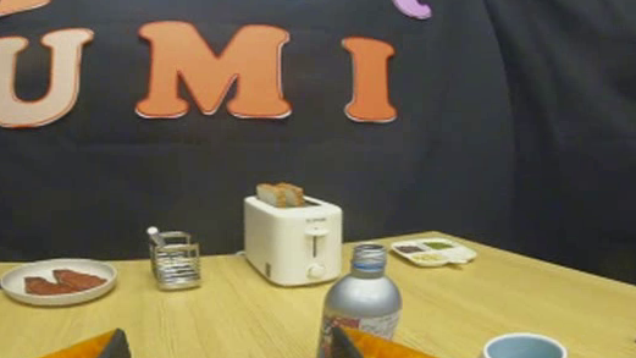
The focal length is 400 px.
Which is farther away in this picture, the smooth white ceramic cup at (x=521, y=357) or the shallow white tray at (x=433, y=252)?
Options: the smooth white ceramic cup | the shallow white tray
the shallow white tray

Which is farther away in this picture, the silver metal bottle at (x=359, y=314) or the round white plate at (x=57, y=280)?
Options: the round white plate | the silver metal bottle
the round white plate

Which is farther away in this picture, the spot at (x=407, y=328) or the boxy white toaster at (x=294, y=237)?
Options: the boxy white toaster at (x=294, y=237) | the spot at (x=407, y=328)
the boxy white toaster at (x=294, y=237)

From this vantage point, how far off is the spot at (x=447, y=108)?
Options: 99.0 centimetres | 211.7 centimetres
99.0 centimetres

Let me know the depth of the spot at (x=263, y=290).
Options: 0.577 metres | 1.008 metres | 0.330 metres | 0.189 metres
0.577 metres

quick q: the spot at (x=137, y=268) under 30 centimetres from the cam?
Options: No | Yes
No

